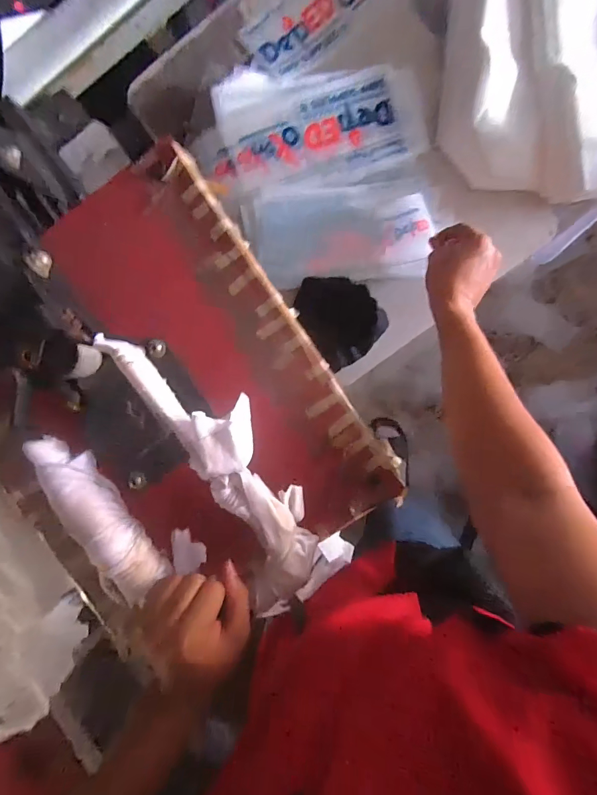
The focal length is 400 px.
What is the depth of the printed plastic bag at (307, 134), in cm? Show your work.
Endpoints: (218, 134), (419, 94)
Physical size ≈ 28.8 cm
Size in the image = √((419 − 218)² + (134 − 94)²) = 205 px
Distance = focal length × physical size / size in the image = 400 × 28.8 / 205 = 56.2 cm
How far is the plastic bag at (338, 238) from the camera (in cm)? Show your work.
Endpoints: (247, 239), (434, 220)
Physical size ≈ 27.2 cm
Size in the image = √((434 − 247)² + (239 − 220)²) = 188 px
Distance = focal length × physical size / size in the image = 400 × 27.2 / 188 = 57.9 cm
